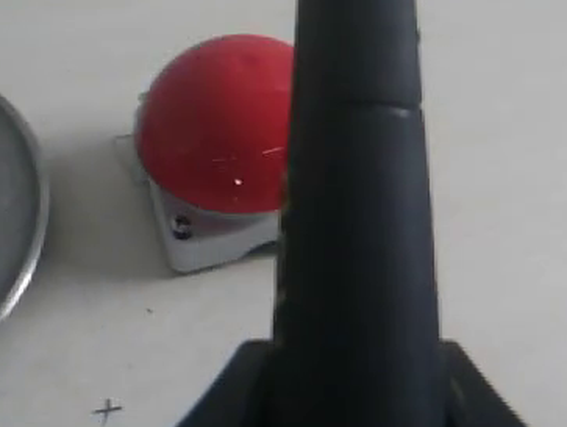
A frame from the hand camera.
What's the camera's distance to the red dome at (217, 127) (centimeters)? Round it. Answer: 30
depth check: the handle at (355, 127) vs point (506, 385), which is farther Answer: point (506, 385)
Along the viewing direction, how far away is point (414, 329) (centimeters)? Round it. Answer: 9
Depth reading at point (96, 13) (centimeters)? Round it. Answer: 43
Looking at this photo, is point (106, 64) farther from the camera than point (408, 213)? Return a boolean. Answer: true
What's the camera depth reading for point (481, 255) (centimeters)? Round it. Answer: 35
